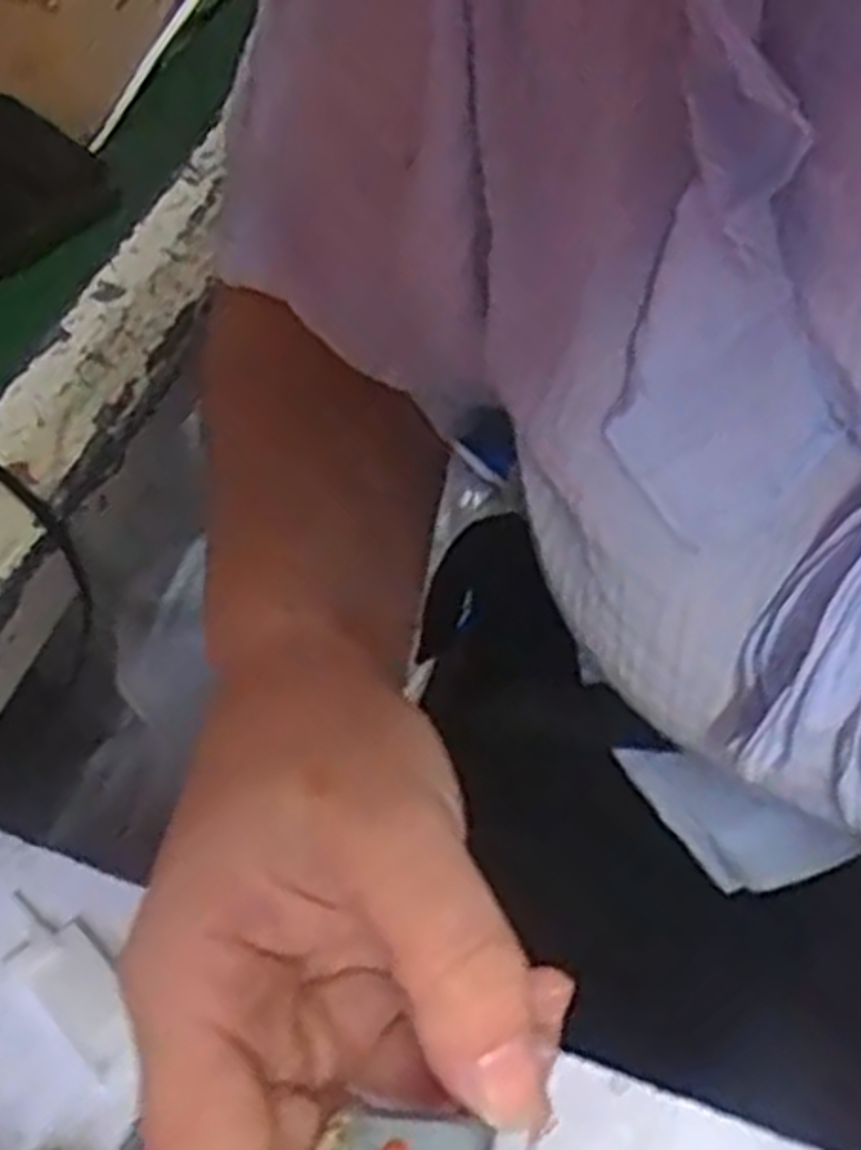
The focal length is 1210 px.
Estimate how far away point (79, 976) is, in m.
0.307
